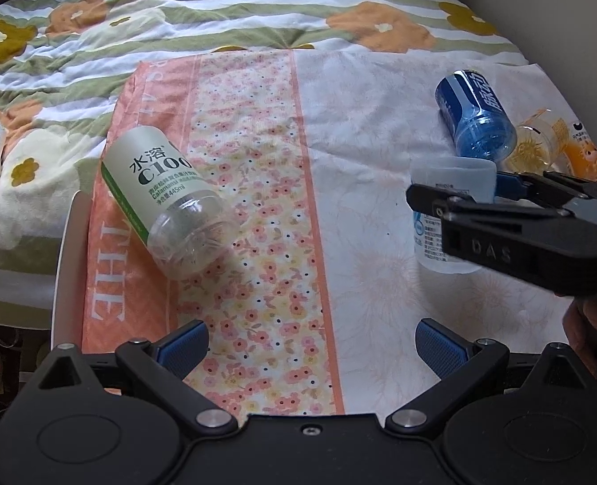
Q1. How far do you reckon the surface at [503, 45] is from the surface at [89, 271], in m? Roughly is fine. Just the number.
A1. 1.05

Q2. How far do you reckon the surface at [184, 405] is from the surface at [200, 275], in m? Roughly is fine. Just the number.
A2. 0.18

Q3. How far do you reckon the surface at [333, 48] is from the surface at [471, 164], in m? Roughly is fine. Just the number.
A3. 0.57

Q4. What's the range from the camera to the surface at [471, 164], in m? Roughly is fine. Just the number.
A4. 0.19

Q5. Depth estimate for the surface at [333, 48], please. Use m. Roughly is fine. Just the number.
A5. 0.62

Q6. distance from camera to the surface at [184, 405], in m? Roughly is fine. Just the number.
A6. 0.06

Q7. So how far away from us is the surface at [200, 275] in this picture, in m? Roughly is fine. Just the number.
A7. 0.24

